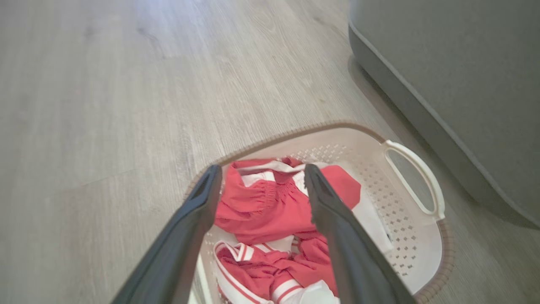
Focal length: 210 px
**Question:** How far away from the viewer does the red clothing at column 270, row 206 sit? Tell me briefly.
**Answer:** About 10.6 inches.

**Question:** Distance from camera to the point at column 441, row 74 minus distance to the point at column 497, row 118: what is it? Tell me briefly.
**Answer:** 2.1 inches farther.

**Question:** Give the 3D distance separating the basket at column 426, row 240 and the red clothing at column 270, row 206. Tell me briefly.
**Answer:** Estimated: 8.0 inches.

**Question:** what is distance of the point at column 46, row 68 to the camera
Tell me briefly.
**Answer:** Depth: 21.6 inches.

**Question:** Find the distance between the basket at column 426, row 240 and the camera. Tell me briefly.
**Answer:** 9.9 inches or so.

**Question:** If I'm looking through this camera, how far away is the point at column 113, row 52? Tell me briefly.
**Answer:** Estimated at 22.9 inches.

